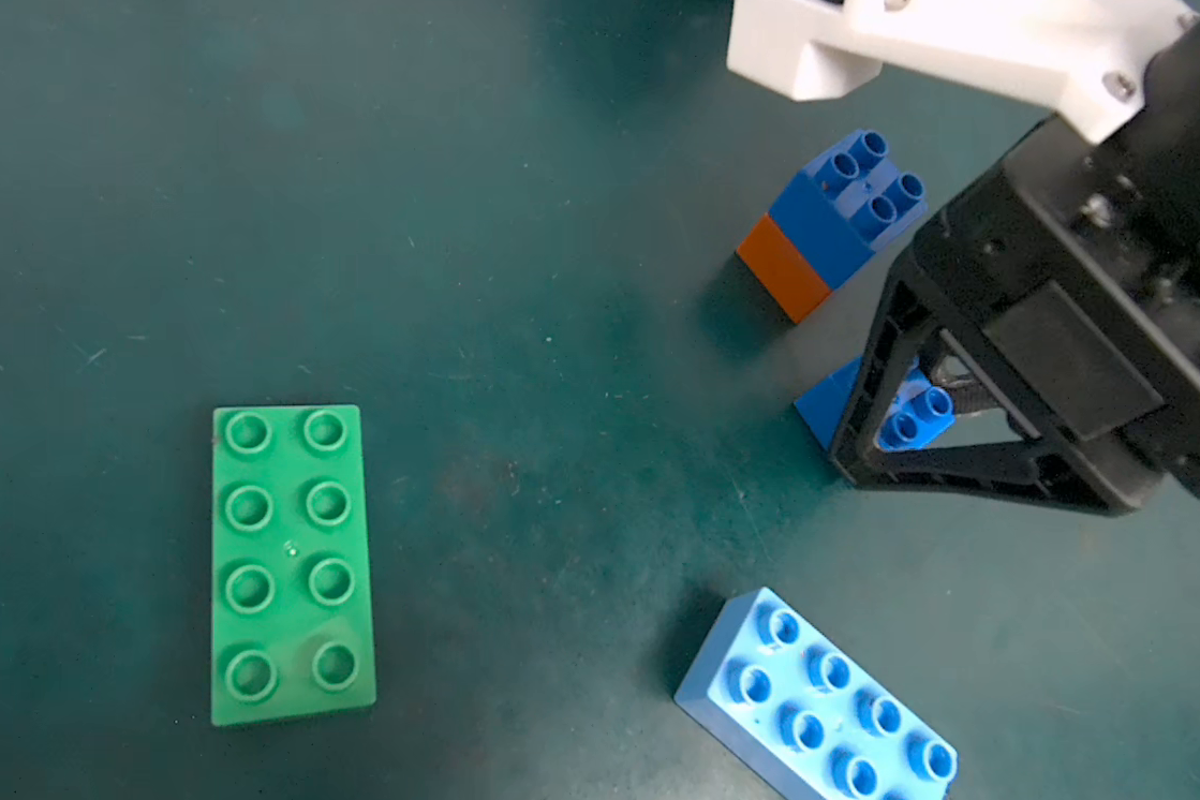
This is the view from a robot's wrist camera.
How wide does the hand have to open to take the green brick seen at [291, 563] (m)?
0.031 meters
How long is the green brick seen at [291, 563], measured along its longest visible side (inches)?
2.5 inches
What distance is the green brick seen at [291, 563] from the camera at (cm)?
15.2 centimeters
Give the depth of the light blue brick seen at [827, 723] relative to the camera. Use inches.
6.8 inches
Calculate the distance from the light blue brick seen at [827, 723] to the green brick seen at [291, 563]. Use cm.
12.8 centimeters
